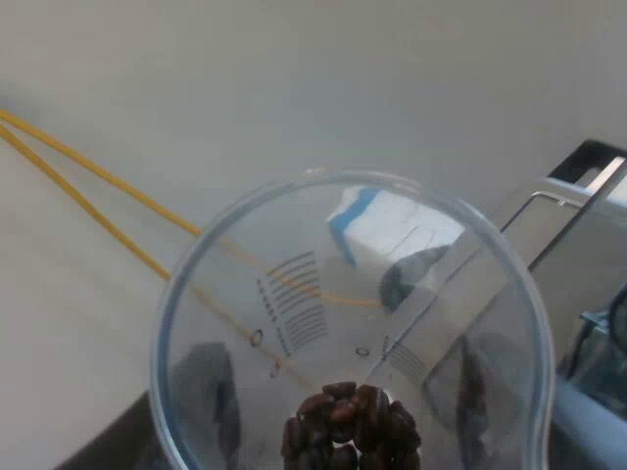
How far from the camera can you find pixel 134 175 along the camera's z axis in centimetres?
83.2

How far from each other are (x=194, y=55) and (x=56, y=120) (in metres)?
0.20

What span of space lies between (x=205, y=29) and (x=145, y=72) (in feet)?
0.34

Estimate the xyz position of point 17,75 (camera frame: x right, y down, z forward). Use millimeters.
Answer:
(-354, -203, 696)

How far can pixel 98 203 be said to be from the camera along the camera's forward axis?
2.676 feet

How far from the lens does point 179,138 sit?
848mm

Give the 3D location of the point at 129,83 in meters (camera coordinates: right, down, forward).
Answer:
(-0.250, -0.217, 0.780)

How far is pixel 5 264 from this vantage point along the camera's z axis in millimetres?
792

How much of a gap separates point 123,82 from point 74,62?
2.55 inches

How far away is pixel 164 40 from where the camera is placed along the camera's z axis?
78.7 cm

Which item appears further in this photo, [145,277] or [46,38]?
[145,277]

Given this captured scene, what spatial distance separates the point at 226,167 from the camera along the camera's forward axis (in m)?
0.91

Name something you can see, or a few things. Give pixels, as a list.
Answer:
- measuring glass (323, 294)

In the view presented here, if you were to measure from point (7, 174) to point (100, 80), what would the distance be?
0.535ft

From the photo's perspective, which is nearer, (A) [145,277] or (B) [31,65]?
(B) [31,65]

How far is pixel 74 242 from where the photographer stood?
836mm

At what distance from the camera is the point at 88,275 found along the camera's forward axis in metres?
0.87
